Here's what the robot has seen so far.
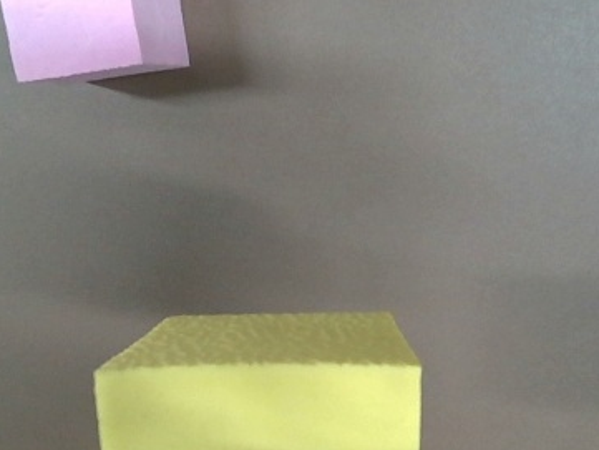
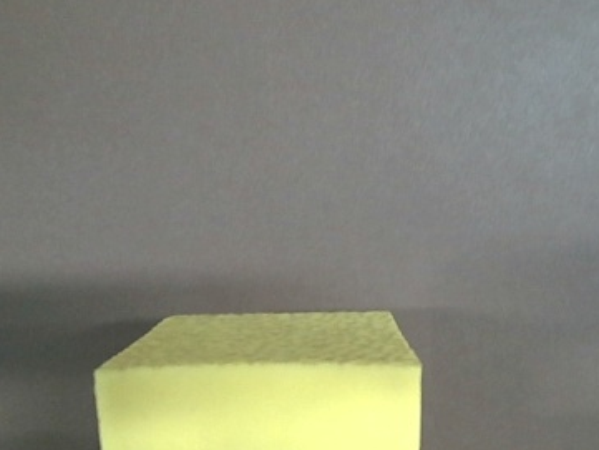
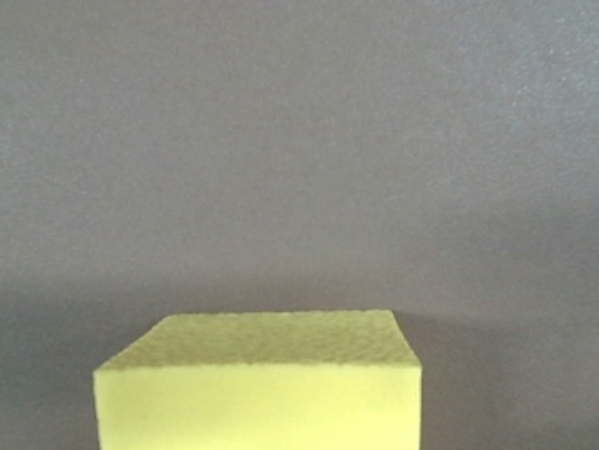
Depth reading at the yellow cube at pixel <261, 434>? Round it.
11cm
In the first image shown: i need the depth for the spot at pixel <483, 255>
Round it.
32cm
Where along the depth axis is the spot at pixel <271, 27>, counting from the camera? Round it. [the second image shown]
21cm
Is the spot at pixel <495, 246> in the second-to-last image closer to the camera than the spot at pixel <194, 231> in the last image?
No
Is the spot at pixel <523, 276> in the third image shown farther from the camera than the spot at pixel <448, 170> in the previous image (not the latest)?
No
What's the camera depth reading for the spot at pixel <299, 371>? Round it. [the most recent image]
11cm
